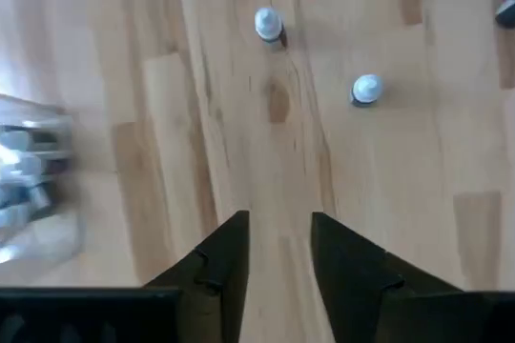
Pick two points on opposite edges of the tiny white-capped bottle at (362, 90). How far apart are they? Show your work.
Physical span ≈ 2.1 cm
Opposite edges: (351, 90), (382, 90)
Apparent span = 382 - 351 = 31 px
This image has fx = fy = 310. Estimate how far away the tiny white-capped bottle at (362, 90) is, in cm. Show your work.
Depth = focal length * physical span / apparent span = 310 * 2.1 / 31 = 21.0 cm
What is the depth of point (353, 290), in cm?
7.2
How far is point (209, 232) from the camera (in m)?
0.272
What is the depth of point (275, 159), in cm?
25.4
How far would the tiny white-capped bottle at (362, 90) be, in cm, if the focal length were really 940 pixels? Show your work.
Depth = focal length * physical span / apparent span = 940 * 2.1 / 31 = 63.7 cm
